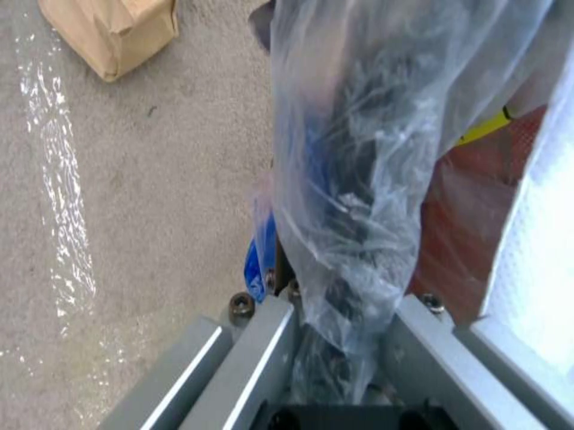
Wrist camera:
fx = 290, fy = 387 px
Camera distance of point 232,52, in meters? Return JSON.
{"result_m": 0.388}
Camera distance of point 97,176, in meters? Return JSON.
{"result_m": 0.345}
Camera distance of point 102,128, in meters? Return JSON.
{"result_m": 0.344}
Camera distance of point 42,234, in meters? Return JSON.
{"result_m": 0.330}
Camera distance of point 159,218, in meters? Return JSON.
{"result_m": 0.370}
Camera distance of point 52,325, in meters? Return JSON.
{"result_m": 0.338}
